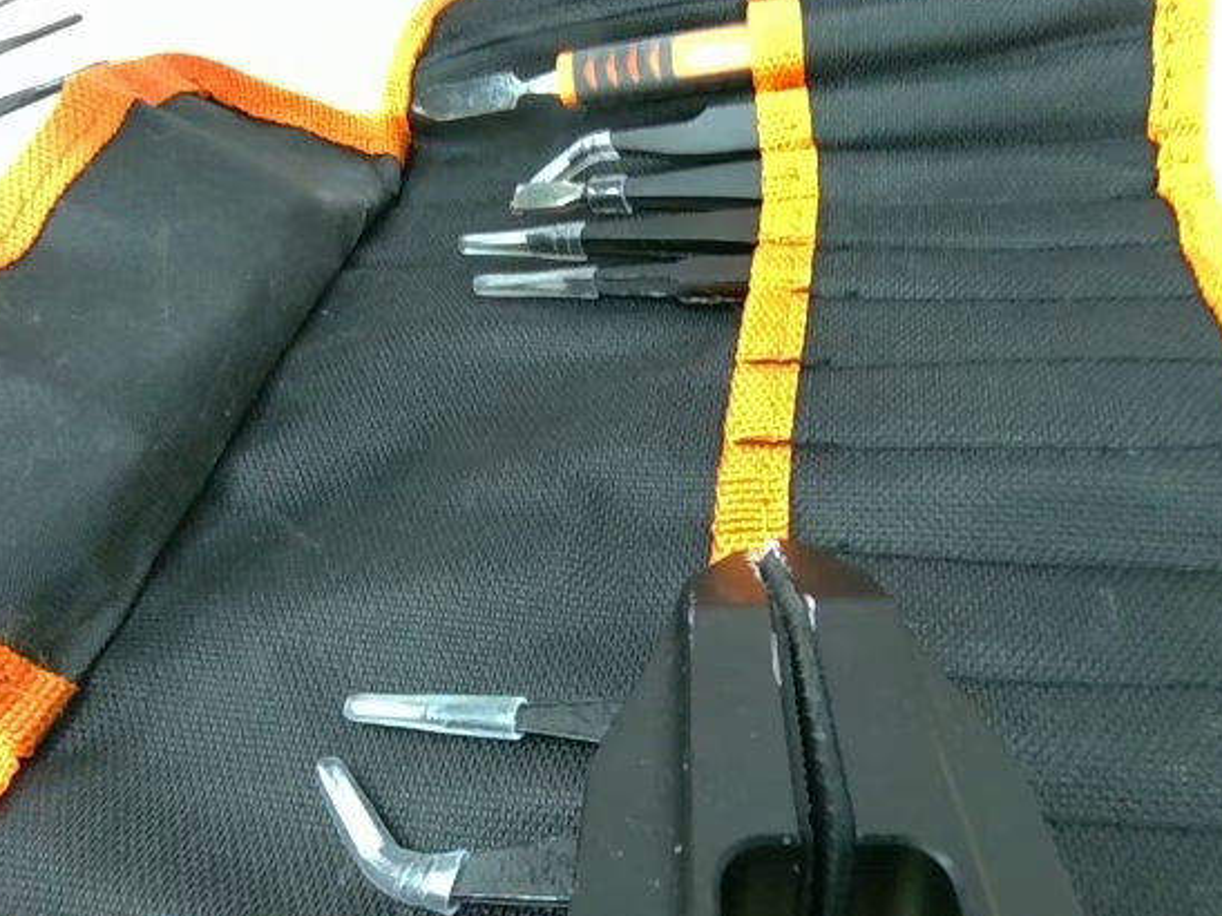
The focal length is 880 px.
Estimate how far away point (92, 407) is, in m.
0.123
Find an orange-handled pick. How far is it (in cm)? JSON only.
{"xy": [702, 56], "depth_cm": 16.2}
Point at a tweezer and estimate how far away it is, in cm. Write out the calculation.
Pixel: (702, 280)
Endpoints: (474, 289), (746, 278)
Apparent size = √((746 - 474)² + (289 - 278)²) = 272 px
True size ≈ 4.7 cm
Distance from the camera = focal length × true size / apparent size = 880 × 4.7 / 272 = 15.2 cm
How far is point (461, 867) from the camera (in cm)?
8.7
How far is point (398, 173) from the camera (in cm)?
17.9
